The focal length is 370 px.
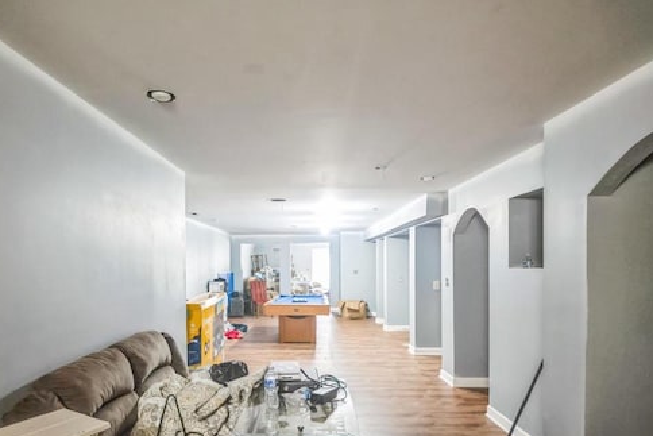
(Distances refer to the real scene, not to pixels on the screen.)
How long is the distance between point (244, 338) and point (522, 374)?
5.33 meters

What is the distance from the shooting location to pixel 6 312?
135 cm

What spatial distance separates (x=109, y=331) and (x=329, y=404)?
1.42 meters

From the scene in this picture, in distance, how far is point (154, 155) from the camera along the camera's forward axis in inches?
114

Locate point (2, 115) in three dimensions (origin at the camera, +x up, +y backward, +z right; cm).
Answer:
(41, -139, -130)

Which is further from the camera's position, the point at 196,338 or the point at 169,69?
the point at 196,338

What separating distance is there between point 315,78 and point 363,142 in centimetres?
105

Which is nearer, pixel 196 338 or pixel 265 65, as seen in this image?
pixel 265 65

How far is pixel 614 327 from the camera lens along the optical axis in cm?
212

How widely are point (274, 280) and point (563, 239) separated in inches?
407

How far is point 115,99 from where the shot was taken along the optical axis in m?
1.95

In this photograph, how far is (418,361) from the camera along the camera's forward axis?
222 inches

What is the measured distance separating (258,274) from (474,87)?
1059 centimetres

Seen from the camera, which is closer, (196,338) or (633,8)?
(633,8)

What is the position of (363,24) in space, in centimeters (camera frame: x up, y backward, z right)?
(70, -141, 13)

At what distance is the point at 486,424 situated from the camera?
349 centimetres

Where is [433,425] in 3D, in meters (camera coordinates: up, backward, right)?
(-1.95, -3.40, 0.99)

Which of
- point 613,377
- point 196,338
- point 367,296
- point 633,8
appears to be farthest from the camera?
point 367,296

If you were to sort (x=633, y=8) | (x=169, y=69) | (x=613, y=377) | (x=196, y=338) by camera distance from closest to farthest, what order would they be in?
1. (x=633, y=8)
2. (x=169, y=69)
3. (x=613, y=377)
4. (x=196, y=338)

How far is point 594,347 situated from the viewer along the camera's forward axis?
82.9 inches

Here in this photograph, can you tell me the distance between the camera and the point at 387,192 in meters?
4.82

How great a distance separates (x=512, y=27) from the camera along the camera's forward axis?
4.83ft

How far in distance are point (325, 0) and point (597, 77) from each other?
1.43 meters
